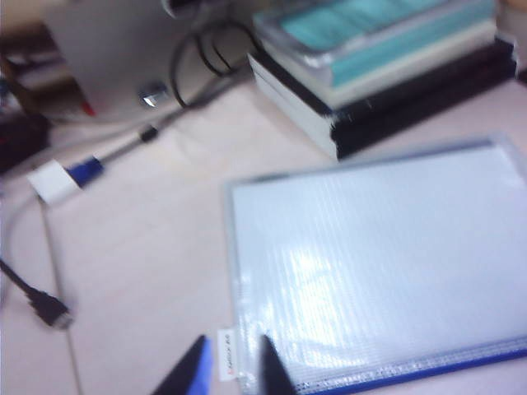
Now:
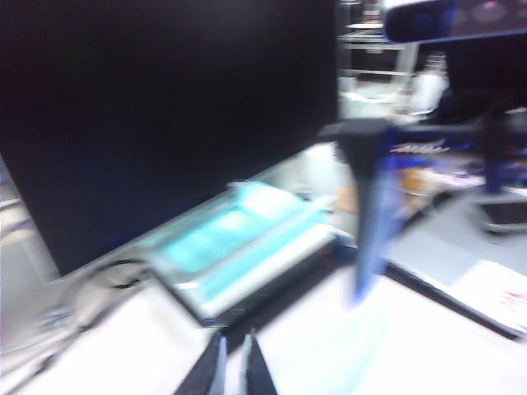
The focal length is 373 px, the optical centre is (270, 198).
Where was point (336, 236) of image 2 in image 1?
[500, 42]
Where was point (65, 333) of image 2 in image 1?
[166, 110]
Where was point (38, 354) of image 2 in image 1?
[137, 125]
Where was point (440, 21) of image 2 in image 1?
out of view
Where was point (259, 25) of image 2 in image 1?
out of view
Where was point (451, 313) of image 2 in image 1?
out of view
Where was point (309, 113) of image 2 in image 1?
out of view
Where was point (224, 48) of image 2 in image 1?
out of view
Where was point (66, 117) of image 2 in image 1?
out of view
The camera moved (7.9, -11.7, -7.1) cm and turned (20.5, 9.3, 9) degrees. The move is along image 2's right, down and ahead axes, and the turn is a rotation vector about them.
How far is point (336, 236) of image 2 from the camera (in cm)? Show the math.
Match in image 1: (500, 42)
Lens distortion: small
Without the rotation = (500, 42) rotated by (-20.5, -9.3, -9) degrees = (395, 165)
Parallax in y = 165 - 236 = -71 px
Pixels from centre = 165 - 198 = -33 px
Depth = (focal length * move down - pixels from centre * move ahead) / parallax = (373 * (-11.7) - (-33) * (-7.1)) / (-71) = (-4364.1 - 234.3) / (-71) = -4598.4 / (-71) = 64.8 cm
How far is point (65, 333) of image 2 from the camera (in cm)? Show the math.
Match in image 1: (166, 110)
Lens distortion: small
Without the rotation = (166, 110) rotated by (-20.5, -9.3, -9) degrees = (96, 267)
Parallax in y = 267 - 333 = -66 px
Pixels from centre = 267 - 198 = 69 px
Depth = (focal length * move down - pixels from centre * move ahead) / parallax = (373 * (-11.7) - 69 * (-7.1)) / (-66) = (-4364.1 - (-489.9)) / (-66) = -3874.2 / (-66) = 58.7 cm
